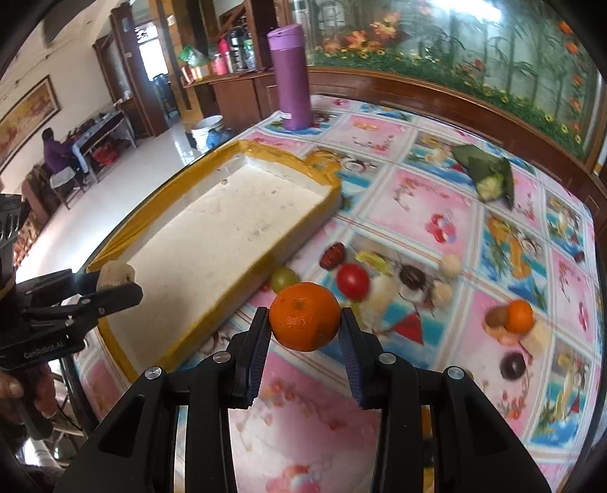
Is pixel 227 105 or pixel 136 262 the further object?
pixel 227 105

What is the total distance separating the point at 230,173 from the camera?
1.081 feet

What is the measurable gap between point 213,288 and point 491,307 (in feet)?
0.937

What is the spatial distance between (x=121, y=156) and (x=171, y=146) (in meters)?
1.292

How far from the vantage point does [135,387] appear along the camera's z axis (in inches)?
1.99

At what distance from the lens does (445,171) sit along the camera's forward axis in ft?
0.995

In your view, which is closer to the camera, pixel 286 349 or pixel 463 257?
pixel 286 349

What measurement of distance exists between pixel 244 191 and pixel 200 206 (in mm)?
66

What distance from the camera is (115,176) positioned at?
223.3 cm

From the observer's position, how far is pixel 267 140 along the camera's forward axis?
0.405 meters

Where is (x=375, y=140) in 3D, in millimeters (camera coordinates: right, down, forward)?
(133, -203, 370)

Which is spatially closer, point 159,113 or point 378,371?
point 378,371

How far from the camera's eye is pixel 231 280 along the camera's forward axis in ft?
0.739

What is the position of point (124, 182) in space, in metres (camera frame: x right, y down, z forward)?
(-2.057, -0.823, 2.045)

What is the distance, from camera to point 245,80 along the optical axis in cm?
111.1

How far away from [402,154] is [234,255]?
30.6 cm

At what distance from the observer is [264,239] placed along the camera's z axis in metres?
0.251
